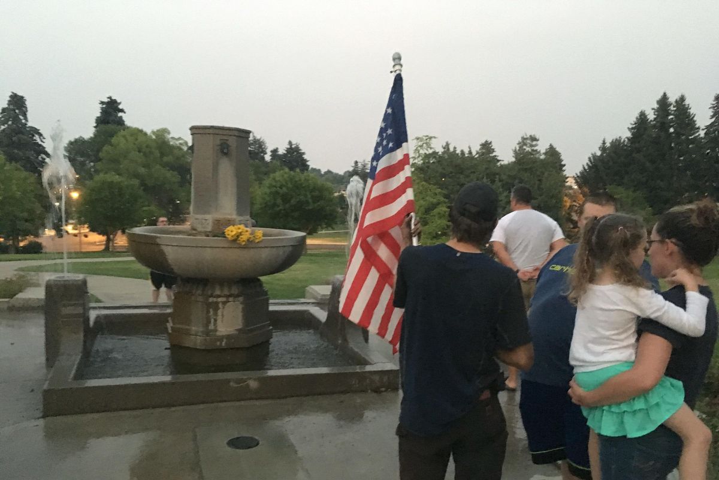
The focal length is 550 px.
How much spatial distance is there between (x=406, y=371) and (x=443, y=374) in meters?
0.19

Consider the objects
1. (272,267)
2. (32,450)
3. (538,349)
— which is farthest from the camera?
(272,267)

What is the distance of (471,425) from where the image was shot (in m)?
2.33

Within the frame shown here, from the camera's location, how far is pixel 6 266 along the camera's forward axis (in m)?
17.4

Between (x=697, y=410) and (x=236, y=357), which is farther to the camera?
(x=236, y=357)

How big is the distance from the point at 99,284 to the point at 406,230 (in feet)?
39.1

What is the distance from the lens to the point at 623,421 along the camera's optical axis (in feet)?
7.65

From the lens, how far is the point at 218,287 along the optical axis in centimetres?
602

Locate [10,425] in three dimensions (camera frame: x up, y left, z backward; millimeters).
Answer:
(-1481, 2797, -4406)

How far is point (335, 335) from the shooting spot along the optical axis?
6.64m

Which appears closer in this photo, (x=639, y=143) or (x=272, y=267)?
(x=272, y=267)

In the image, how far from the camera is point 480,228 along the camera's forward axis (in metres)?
2.32

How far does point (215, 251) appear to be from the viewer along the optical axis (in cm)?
549

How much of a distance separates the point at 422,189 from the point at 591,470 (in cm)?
3137

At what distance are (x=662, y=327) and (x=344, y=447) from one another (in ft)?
8.55

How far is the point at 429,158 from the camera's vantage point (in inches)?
1650

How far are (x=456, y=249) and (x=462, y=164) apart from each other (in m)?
40.6

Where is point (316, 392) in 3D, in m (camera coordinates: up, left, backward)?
(-1.42, 0.40, -5.12)

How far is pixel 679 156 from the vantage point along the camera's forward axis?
1801 inches

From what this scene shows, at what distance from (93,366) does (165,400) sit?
1.34m

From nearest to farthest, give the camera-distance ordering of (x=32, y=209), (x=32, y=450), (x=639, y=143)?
1. (x=32, y=450)
2. (x=32, y=209)
3. (x=639, y=143)

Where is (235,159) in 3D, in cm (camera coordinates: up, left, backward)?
(93, 143, -634)

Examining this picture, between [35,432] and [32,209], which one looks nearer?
[35,432]
